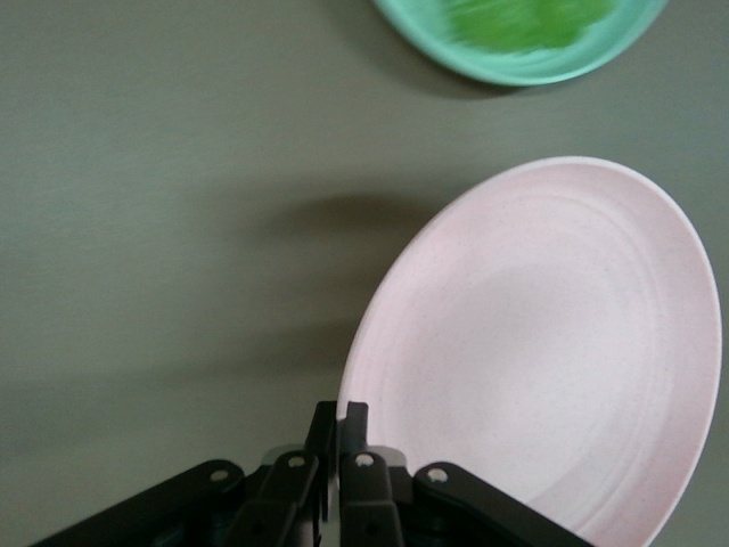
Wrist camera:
In this image, the depth of the pink plate seen at (547, 354) is roughly 203 mm.
distance from the point at (560, 303) to the pink plate seen at (547, 354) is roughly 25 mm
The point at (319, 321) and the point at (687, 405) are 188 mm apart.
Measured from the camera, the farther of the point at (319, 321) and the point at (382, 394) is the point at (319, 321).
The estimated depth of the point at (275, 95) from the camera is 226 mm.
From where the picture was taken, the point at (27, 466) is about 231 mm away.
